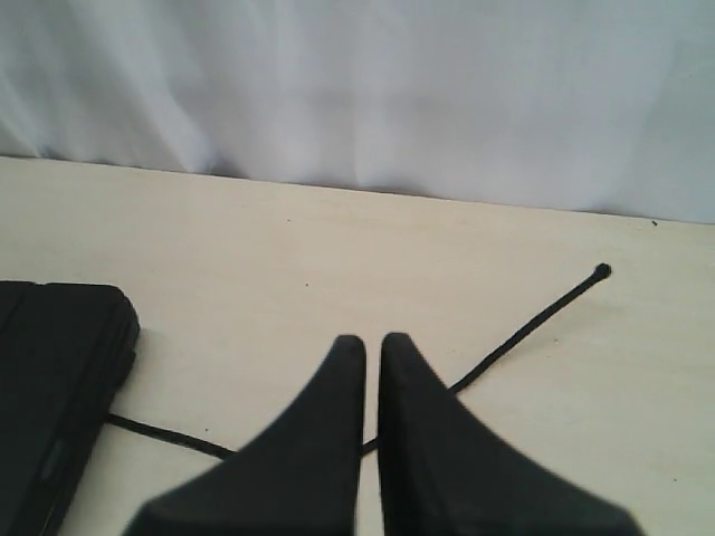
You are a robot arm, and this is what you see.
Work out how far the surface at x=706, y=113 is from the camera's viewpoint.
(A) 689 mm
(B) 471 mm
(B)
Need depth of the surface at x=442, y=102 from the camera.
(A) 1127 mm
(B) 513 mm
(B)
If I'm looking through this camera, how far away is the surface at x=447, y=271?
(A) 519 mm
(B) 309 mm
(A)
